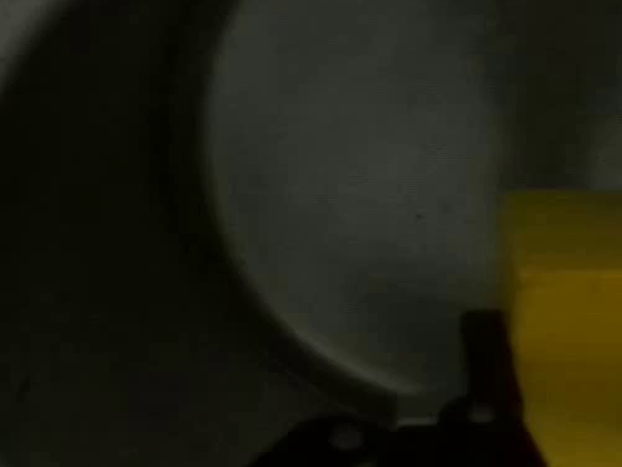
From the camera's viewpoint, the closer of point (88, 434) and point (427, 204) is point (88, 434).
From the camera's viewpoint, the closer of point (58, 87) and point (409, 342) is point (58, 87).
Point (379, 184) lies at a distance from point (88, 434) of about 89 millimeters.
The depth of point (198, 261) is 234 millimeters.
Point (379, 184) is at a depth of 227 millimeters.
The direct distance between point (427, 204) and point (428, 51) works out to 40 millimeters.
